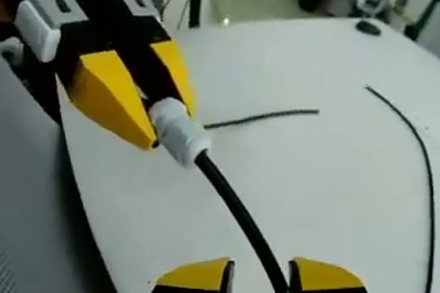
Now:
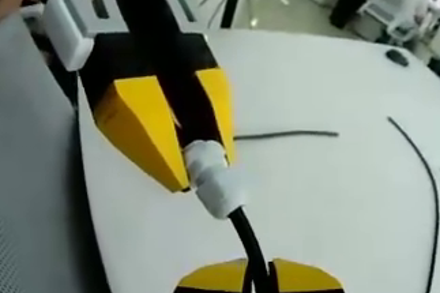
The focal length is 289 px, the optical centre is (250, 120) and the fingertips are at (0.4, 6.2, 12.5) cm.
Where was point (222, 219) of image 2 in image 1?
[191, 167]
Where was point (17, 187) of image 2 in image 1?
[14, 204]
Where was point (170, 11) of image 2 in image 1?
out of view
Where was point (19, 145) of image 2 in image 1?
[11, 165]
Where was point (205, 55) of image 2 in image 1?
[157, 31]
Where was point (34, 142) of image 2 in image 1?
[25, 162]
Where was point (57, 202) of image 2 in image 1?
[55, 214]
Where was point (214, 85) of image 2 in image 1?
[168, 54]
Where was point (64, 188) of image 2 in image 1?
[58, 201]
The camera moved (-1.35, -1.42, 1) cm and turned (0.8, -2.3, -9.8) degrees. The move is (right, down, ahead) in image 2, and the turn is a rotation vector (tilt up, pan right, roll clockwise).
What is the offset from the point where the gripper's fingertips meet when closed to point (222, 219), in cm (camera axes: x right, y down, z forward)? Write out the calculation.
Same point in image 1: (191, 167)
Lens distortion: too large to triangulate
Depth by eye ≈ 10.8 cm
Right of the camera ≈ -1.1 cm
Down from the camera ≈ 3.9 cm
From the fingertips = (right, down, depth) - fingertips = (-1.1, 3.9, 10.8) - (0.4, 6.2, 12.5) = (-1.5, -2.3, -1.7) cm
Is that point where the fingertips would close? no
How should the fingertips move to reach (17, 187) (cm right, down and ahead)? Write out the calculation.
Same point in image 1: (14, 204)
Lens distortion: too large to triangulate
Depth by eye ≈ 19.2 cm
Right of the camera ≈ -21.1 cm
Down from the camera ≈ 6.0 cm
From the fingertips = (right, down, depth) - fingertips = (-21.1, 6.0, 19.2) - (0.4, 6.2, 12.5) = (-21.5, -0.2, 6.7) cm
Is that point where the fingertips would close? no
